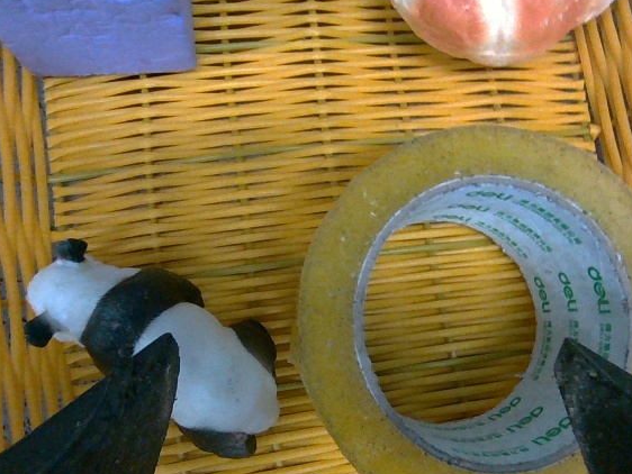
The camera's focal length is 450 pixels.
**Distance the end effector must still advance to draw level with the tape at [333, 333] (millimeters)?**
13 mm

